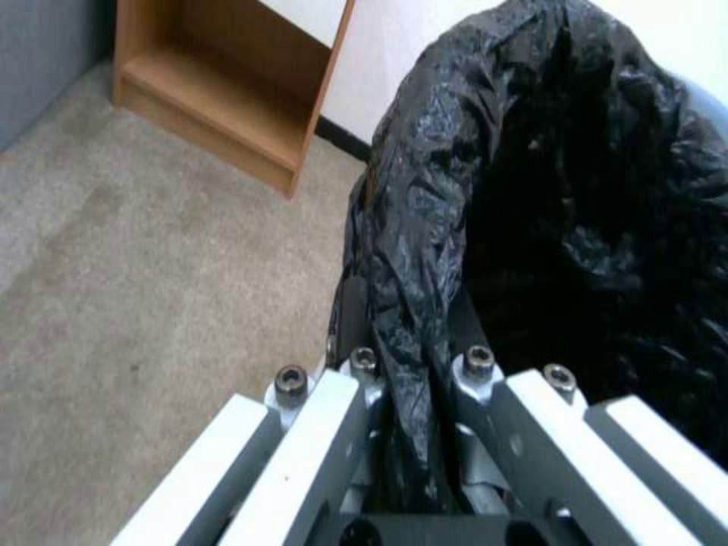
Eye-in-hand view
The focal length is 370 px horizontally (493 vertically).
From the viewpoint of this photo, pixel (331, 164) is 1055 mm away.
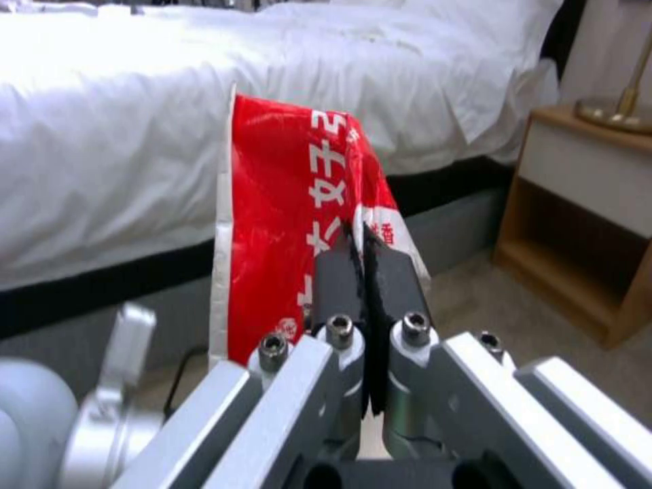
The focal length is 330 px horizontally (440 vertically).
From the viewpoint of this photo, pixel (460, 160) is 1083 mm away.
